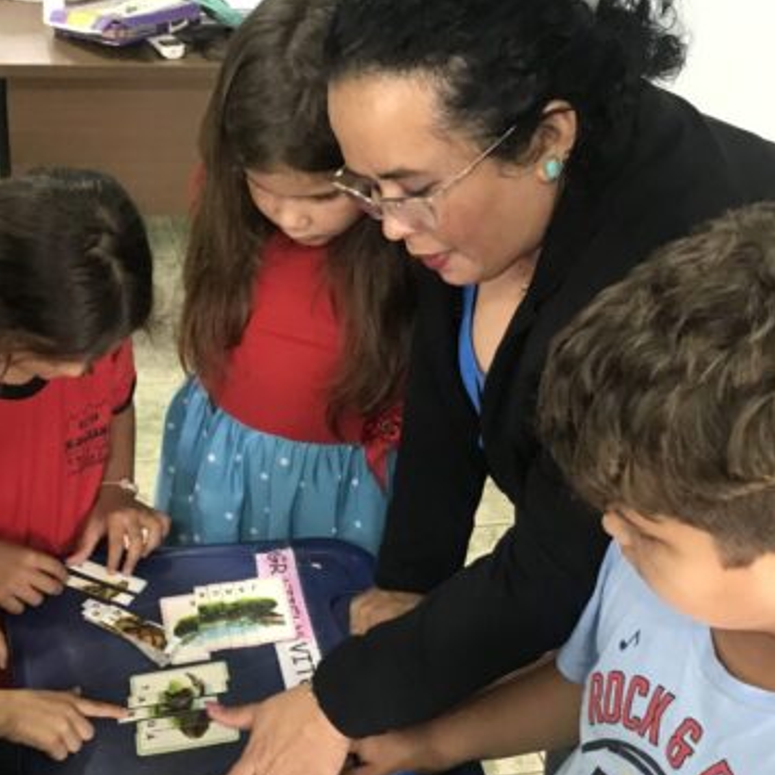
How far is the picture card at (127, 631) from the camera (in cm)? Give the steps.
Opposite edges: (82, 603), (170, 659)
Physical size ~ 12.8 cm
Size in pixels = sqrt((170 - 82)**2 + (659 - 603)**2) = 104 px
Focal length ~ 1160 px
Depth = focal length * physical size / size in pixels = 1160 * 12.8 / 104 = 142.8 cm
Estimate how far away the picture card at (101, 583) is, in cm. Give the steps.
Opposite edges: (66, 570), (139, 595)
Physical size ~ 9.9 cm
Size in pixels = sqrt((139 - 66)**2 + (595 - 570)**2) = 77 px
Depth = focal length * physical size / size in pixels = 1160 * 9.9 / 77 = 149.1 cm
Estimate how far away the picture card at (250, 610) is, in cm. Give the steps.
Opposite edges: (198, 623), (292, 609)
Physical size ~ 11.9 cm
Size in pixels = sqrt((292 - 198)**2 + (623 - 609)**2) = 95 px
Depth = focal length * physical size / size in pixels = 1160 * 11.9 / 95 = 145.3 cm
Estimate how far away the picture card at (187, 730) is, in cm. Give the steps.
Opposite edges: (134, 746), (238, 730)
Physical size ~ 11.5 cm
Size in pixels = sqrt((238 - 134)**2 + (746 - 730)**2) = 105 px
Depth = focal length * physical size / size in pixels = 1160 * 11.5 / 105 = 127.0 cm
